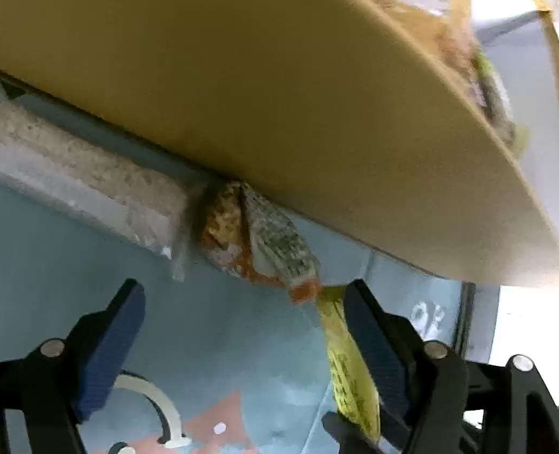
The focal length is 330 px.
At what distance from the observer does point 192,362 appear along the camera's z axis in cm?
12.9

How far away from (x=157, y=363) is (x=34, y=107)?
115mm

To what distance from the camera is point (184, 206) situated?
127 millimetres

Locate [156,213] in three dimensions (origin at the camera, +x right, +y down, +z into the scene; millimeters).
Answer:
(-47, -5, 121)

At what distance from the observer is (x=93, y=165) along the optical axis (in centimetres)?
10.8

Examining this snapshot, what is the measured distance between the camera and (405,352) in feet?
0.254

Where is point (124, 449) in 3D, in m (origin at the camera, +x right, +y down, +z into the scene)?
(-0.066, 0.103, 0.112)

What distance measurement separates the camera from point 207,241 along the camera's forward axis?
127mm

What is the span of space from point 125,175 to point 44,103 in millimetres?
46

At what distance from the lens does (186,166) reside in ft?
0.425

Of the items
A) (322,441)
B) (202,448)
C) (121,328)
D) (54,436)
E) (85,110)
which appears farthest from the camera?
(322,441)

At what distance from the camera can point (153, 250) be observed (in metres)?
0.122

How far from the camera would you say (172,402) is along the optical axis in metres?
0.124

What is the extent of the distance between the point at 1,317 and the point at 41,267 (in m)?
0.028

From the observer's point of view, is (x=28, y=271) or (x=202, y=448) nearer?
(x=28, y=271)

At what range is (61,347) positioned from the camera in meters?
0.067

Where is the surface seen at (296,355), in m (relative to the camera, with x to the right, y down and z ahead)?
(0.010, 0.064, 0.154)

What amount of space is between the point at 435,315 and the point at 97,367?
0.808 ft

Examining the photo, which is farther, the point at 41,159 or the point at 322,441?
the point at 322,441

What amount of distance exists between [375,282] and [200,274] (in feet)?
0.387

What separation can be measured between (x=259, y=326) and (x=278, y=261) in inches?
1.47

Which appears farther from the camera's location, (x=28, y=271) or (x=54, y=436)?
(x=28, y=271)

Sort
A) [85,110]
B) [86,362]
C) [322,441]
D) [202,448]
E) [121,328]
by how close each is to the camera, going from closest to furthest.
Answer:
1. [86,362]
2. [121,328]
3. [85,110]
4. [202,448]
5. [322,441]
